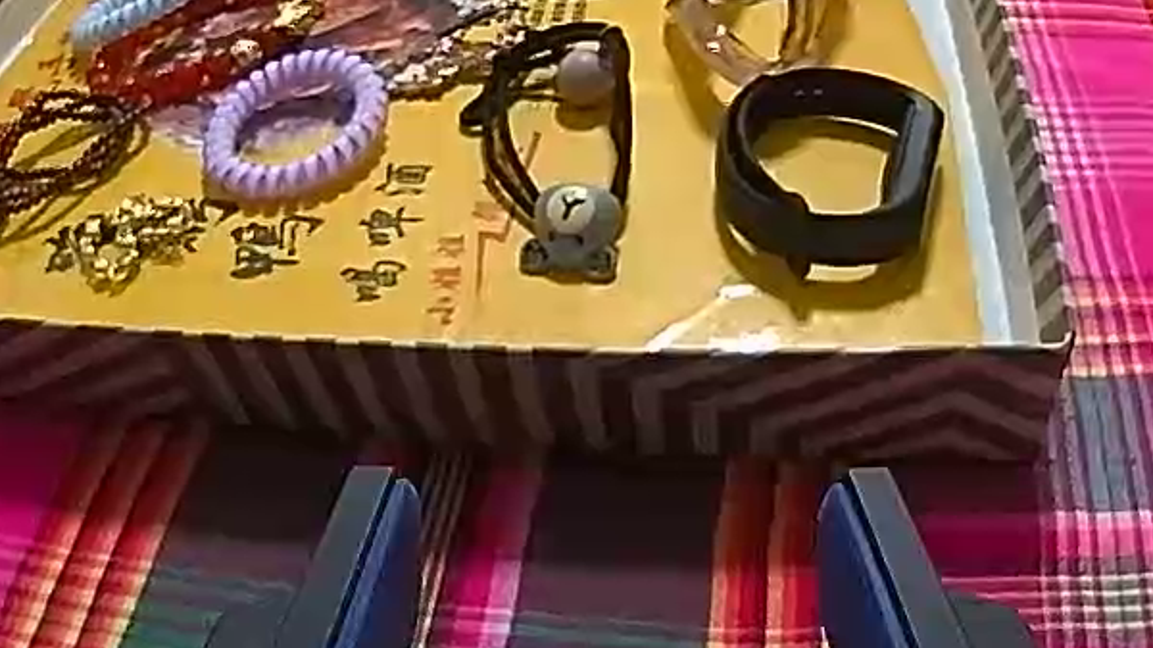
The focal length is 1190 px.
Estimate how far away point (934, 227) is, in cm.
27.6
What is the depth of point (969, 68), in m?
0.32
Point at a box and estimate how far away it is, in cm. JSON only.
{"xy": [986, 395], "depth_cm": 21.1}
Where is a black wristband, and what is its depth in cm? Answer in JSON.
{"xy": [773, 222], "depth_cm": 26.3}
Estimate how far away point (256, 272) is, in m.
0.28
